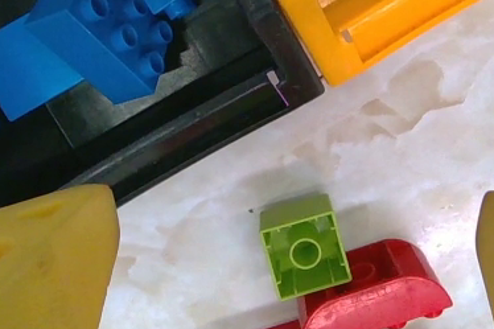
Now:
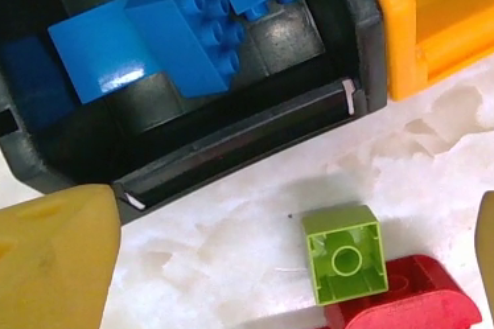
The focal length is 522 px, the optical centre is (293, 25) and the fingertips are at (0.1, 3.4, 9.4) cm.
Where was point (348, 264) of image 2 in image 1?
[308, 256]
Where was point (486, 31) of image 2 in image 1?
[423, 2]
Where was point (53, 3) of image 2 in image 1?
out of view
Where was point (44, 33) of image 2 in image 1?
out of view
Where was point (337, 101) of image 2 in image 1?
[266, 93]
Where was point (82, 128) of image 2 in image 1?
[11, 146]
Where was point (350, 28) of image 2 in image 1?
[249, 20]
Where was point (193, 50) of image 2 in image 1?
[105, 58]
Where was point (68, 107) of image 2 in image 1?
out of view
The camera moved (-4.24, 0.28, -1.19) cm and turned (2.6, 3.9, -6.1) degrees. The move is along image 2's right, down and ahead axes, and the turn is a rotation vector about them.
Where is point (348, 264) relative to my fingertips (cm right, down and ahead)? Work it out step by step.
Match in image 1: (308, 256)
Lens distortion: small
Without the rotation = (308, 256) rotated by (-2.6, -3.9, 6.1) degrees = (246, 284)
Shift in x = 246 - 348 = -102 px
Pixels from centre = 246 - 293 = -47 px
Depth = (focal length * move right - pixels from centre * move ahead) / shift = (522 * (-4.24) - (-47) * (-1.19)) / (-102) = (-2213.28 - 55.93) / (-102) = -2269.21 / (-102) = 22.2 cm
Right of the camera = (x - centre x) * depth / focal length = (348 - 293) * 22.2 / 522 = 2.3 cm
Down from the camera = (y - centre y) * depth / focal length = (264 - 25) * 22.2 / 522 = 10.2 cm
From the fingertips = (right, down, depth) - fingertips = (2.3, 10.2, 22.2) - (0.1, 3.4, 9.4) = (2.2, 6.8, 12.8) cm
Between the fingers? no
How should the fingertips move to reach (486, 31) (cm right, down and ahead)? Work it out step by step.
Match in image 1: (423, 2)
Lens distortion: small
Without the rotation = (423, 2) rotated by (-2.6, -3.9, 6.1) degrees = (386, 38)
Shift in x = 386 - 486 = -100 px
Pixels from centre = 386 - 293 = 93 px
Depth = (focal length * move right - pixels from centre * move ahead) / shift = (522 * (-4.24) - 93 * (-1.19)) / (-100) = (-2213.28 - (-110.67)) / (-100) = -2102.61 / (-100) = 21.0 cm
Right of the camera = (x - centre x) * depth / focal length = (486 - 293) * 21.0 / 522 = 7.8 cm
Down from the camera = (y - centre y) * depth / focal length = (31 - 25) * 21.0 / 522 = 0.2 cm
From the fingertips = (right, down, depth) - fingertips = (7.8, 0.2, 21.0) - (0.1, 3.4, 9.4) = (7.7, -3.2, 11.6) cm
Between the fingers? no
